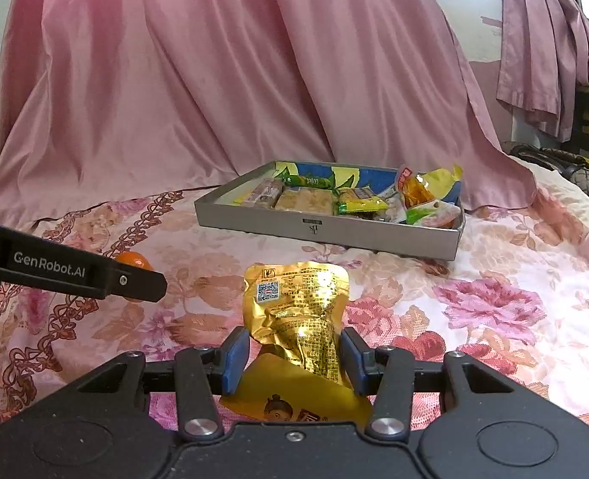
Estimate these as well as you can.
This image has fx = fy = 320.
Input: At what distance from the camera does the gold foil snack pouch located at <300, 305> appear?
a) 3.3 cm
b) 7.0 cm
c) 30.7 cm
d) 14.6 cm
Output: d)
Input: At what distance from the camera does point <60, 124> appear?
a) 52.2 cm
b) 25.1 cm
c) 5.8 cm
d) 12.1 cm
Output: a)
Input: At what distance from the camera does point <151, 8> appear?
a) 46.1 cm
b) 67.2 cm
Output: a)
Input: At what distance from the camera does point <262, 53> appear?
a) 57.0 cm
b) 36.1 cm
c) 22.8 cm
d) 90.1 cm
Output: a)
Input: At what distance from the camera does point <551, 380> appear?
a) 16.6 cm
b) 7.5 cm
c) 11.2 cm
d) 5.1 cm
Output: a)
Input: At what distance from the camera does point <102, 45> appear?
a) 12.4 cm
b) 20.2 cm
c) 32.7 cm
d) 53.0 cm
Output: d)
